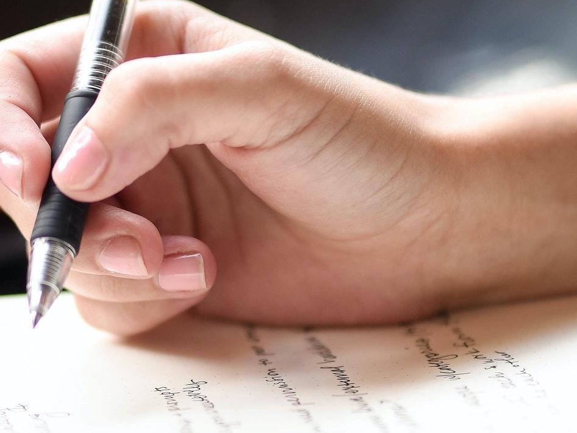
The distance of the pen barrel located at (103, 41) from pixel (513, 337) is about 12.7 cm.
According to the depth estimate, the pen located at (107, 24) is 55.4 cm from the camera.
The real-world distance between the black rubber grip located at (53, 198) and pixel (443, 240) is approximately 10.2 cm.
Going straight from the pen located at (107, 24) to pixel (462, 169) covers 9.8 cm.
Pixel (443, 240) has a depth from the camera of 55.7 cm.
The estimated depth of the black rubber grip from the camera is 52.8 cm.
